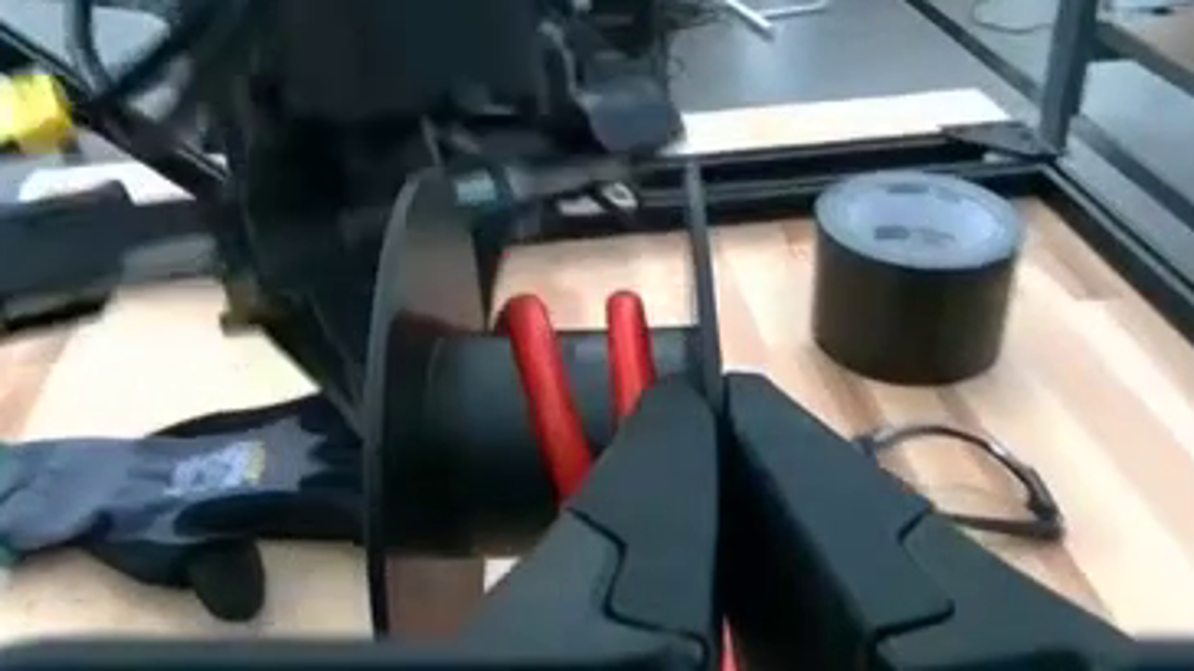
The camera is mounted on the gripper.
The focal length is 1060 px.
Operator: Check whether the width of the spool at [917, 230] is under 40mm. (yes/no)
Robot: no
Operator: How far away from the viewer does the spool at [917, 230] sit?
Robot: 0.555m
